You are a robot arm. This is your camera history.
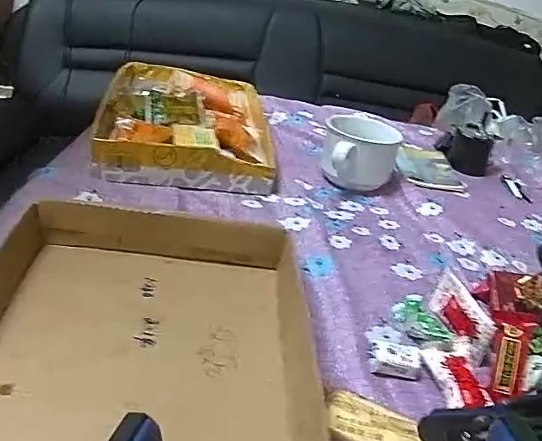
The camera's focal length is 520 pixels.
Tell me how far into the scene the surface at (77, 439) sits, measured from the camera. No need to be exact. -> 239 mm.
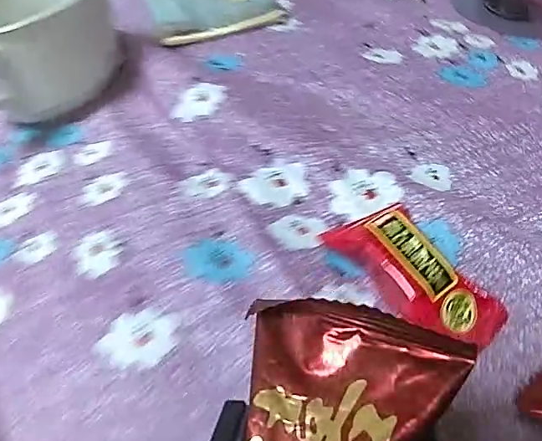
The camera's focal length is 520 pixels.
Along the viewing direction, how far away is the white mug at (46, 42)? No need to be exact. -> 220 mm.
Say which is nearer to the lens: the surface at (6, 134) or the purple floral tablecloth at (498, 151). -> The purple floral tablecloth at (498, 151).
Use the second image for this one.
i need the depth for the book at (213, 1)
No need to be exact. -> 326 mm.
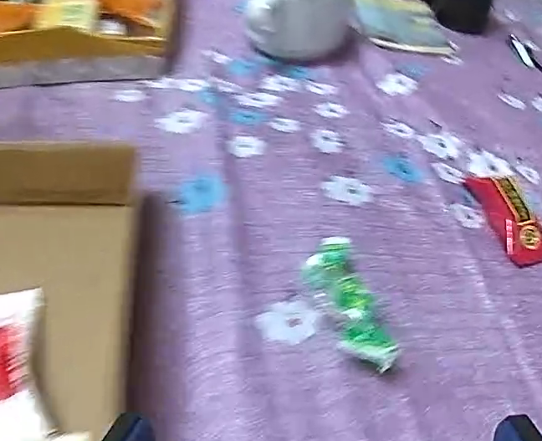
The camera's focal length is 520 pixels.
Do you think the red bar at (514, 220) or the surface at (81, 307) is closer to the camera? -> The surface at (81, 307).
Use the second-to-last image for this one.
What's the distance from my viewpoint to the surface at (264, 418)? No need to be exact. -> 99 mm.
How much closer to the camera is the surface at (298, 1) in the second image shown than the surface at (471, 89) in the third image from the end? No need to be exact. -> 914 mm.
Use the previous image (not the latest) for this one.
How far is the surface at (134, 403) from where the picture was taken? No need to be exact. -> 150 mm.
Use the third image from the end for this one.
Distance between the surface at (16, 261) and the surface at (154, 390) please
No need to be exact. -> 146 mm.
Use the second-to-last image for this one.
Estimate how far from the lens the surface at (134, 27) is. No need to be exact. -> 314 mm.
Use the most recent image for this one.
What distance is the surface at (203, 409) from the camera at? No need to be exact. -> 189 mm.
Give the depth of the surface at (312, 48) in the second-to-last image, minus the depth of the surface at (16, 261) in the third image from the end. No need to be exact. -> -48 mm.
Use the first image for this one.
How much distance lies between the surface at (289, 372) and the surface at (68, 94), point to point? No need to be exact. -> 1410 mm.
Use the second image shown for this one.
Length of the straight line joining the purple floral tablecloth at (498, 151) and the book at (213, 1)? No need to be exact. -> 213 mm.
